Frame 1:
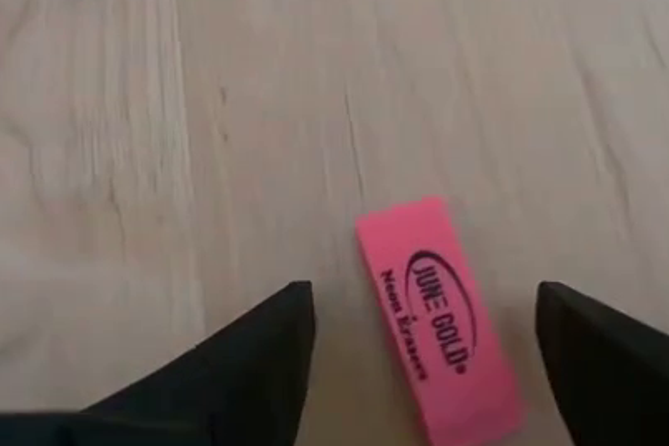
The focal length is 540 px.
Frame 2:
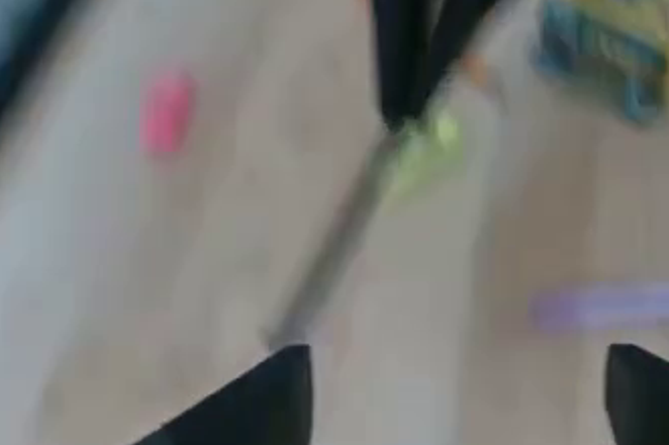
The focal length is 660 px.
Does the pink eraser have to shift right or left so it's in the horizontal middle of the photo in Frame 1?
Left
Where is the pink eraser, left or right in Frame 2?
Left
